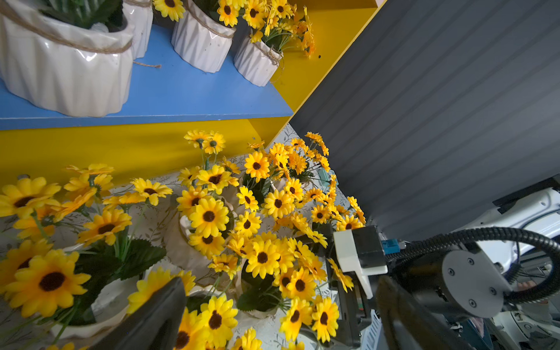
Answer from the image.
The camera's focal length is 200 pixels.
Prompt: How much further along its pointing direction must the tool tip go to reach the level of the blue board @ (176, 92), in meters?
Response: 0.243 m

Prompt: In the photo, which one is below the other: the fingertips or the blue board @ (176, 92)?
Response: the fingertips

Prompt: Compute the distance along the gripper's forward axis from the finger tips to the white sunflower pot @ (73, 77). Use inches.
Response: 4.4 in

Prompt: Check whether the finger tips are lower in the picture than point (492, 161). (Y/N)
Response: Y

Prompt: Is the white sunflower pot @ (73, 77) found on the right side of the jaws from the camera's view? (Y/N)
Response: N

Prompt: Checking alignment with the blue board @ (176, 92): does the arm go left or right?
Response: left

